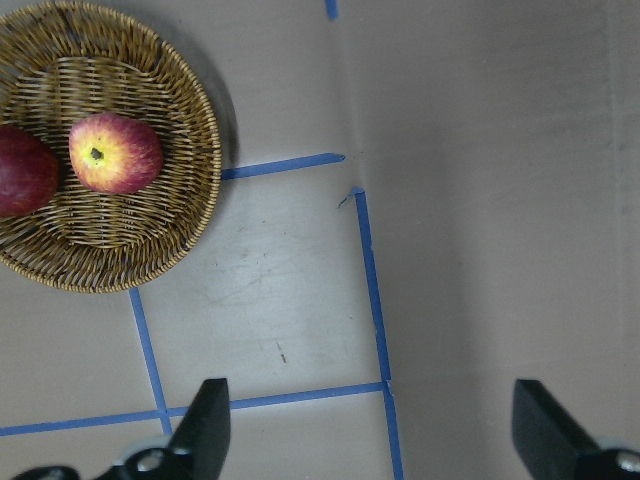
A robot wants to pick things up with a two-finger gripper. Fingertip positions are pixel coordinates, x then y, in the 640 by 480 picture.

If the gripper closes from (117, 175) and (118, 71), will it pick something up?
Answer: No

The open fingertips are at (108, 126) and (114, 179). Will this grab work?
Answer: No

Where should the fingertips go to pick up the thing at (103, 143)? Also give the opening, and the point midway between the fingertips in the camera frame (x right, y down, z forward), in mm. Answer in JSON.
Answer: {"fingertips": [[112, 99], [131, 203]], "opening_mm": 90, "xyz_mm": [-181, -76, 408]}

